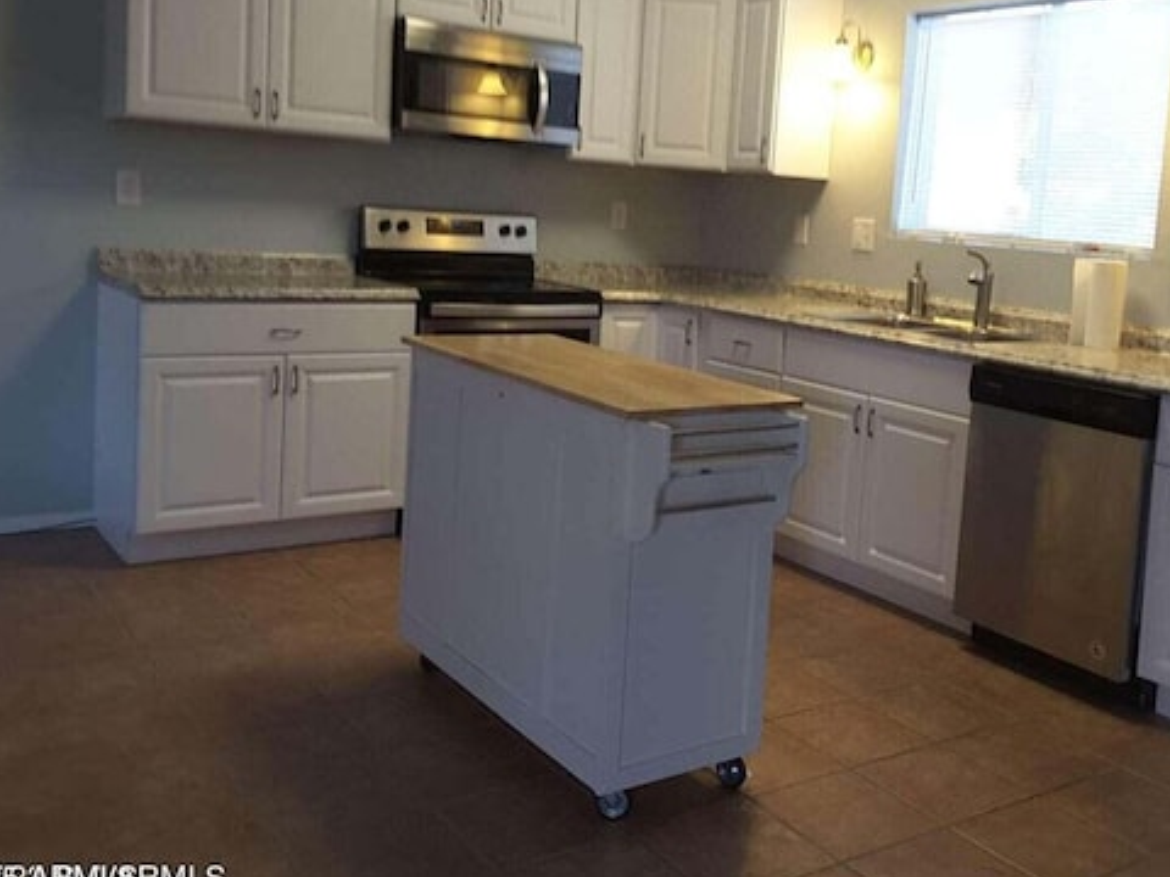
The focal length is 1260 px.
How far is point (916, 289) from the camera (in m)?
4.49
